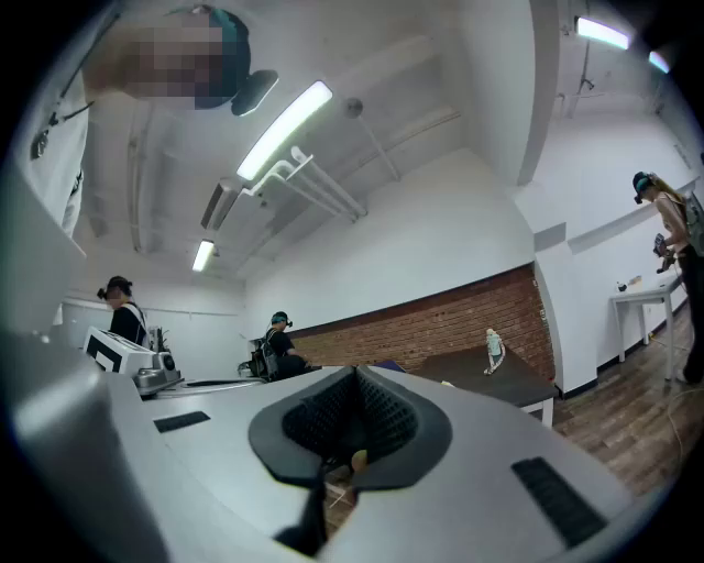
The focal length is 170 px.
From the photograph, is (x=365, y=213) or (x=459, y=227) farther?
(x=365, y=213)

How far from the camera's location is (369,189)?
98.09 inches

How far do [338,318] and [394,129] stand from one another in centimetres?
281.9

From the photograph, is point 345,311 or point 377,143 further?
point 345,311

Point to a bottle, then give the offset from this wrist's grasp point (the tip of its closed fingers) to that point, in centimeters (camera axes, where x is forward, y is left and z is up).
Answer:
(494, 349), offset (100.5, -122.4, -52.8)

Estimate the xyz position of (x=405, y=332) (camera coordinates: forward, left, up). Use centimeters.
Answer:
(208.4, -69.3, -67.5)

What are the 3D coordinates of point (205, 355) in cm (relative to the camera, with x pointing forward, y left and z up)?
(302.5, 356.9, -179.6)

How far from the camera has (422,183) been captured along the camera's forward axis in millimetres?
2062

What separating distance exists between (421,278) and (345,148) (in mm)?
2009

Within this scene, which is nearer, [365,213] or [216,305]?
[365,213]

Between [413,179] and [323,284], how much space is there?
218.0cm

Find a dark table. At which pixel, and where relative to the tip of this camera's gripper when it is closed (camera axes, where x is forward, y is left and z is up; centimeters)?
(495, 379), offset (62.4, -87.1, -54.4)

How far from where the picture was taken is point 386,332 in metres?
2.23

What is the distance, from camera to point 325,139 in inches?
67.92

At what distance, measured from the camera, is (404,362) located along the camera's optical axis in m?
2.02

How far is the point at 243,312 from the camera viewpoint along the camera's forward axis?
432.9cm

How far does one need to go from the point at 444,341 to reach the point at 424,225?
1472 millimetres

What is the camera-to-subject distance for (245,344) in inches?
161.40

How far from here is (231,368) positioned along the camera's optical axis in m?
3.50
